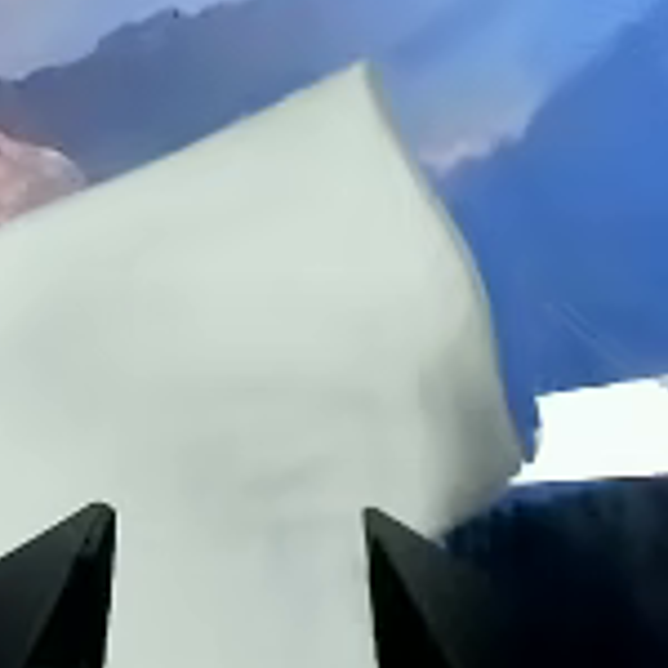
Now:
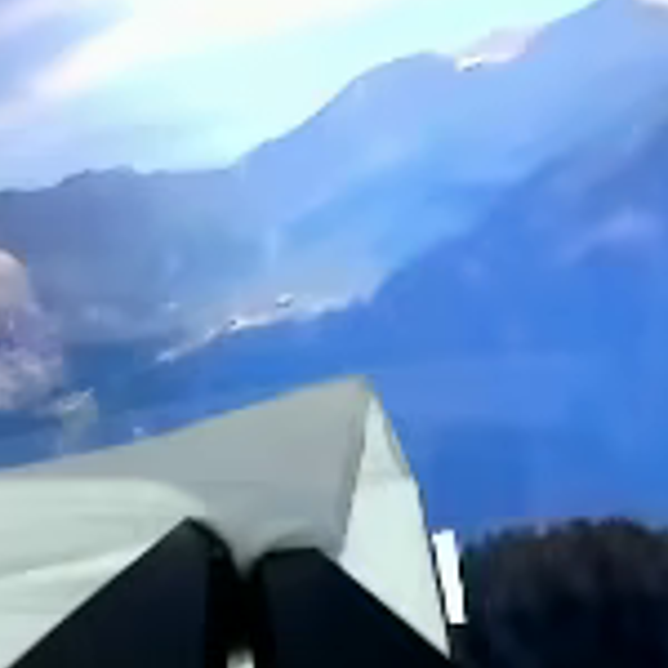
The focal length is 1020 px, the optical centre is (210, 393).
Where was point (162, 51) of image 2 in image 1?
out of view
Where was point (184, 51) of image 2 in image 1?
out of view
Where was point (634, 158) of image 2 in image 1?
out of view
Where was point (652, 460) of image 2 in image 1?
out of view
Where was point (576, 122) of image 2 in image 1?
out of view
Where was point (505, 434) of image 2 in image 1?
out of view
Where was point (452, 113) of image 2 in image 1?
out of view
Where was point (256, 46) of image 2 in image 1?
out of view
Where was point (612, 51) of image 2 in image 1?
out of view
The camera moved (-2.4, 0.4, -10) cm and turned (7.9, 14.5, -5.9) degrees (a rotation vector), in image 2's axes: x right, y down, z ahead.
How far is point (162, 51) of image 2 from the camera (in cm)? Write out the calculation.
Match in image 1: out of view, so can't triangulate
Estimated depth ~ 35.0 cm
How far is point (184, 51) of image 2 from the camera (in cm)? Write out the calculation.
Match in image 1: out of view, so can't triangulate
Estimated depth ~ 34.7 cm
